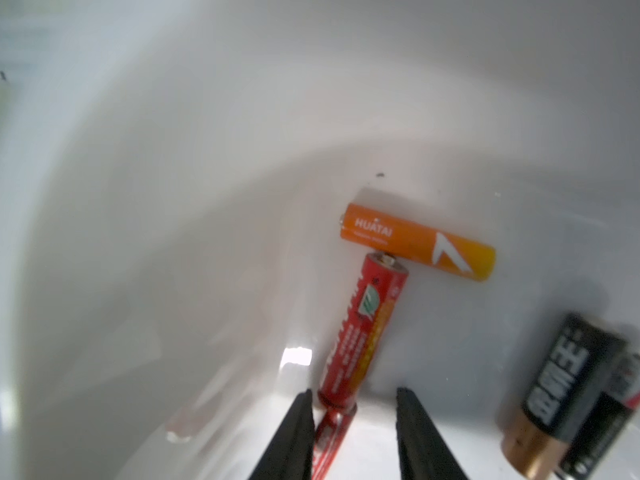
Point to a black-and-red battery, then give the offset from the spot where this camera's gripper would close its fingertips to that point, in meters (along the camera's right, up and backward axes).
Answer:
[614,415], offset (0.079, 0.003, 0.022)

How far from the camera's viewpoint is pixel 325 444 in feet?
0.295

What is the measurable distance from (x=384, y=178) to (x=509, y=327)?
0.059 meters

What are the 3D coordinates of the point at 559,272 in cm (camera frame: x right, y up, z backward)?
(7.1, -0.9, -7.3)

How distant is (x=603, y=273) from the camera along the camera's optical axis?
0.070 meters

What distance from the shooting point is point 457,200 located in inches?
3.04

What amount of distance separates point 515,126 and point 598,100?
0.78 inches

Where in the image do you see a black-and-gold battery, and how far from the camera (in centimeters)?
(558, 386), 7.4 centimeters

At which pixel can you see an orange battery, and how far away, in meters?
(417, 245), 0.079 meters

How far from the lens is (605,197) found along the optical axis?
6.7cm

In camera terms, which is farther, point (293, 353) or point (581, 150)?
point (293, 353)

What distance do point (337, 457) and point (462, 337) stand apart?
0.211ft

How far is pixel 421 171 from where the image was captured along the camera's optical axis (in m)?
0.080

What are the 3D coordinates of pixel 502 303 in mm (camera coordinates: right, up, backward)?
(57, -18, -78)

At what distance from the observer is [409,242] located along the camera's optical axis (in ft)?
0.262

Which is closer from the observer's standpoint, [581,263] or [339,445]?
[581,263]

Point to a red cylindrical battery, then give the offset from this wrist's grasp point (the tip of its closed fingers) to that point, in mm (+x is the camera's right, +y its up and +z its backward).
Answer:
(359,328), offset (2, 27, 10)

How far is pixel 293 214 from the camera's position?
0.092m

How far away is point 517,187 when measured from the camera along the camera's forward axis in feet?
0.236
